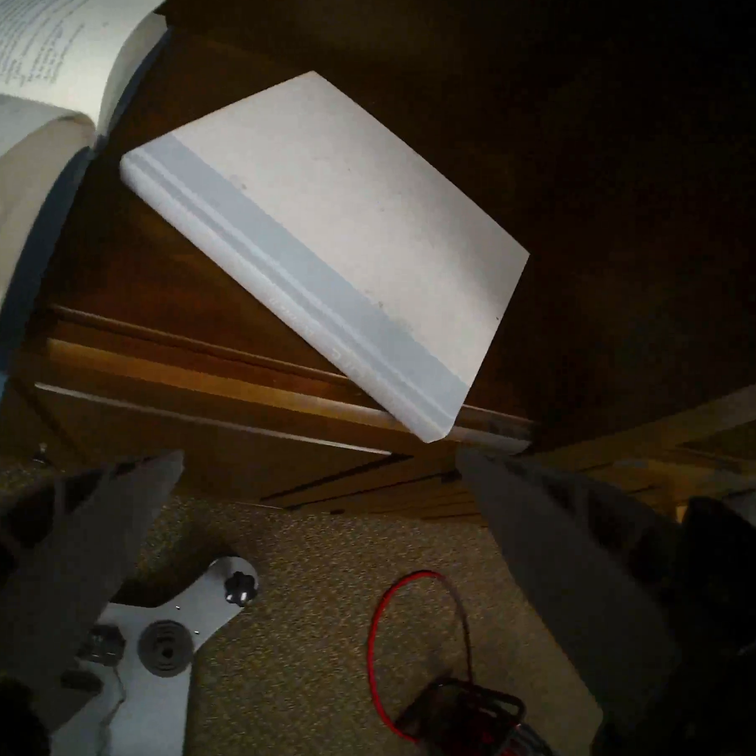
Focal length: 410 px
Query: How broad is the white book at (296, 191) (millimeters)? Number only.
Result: 235
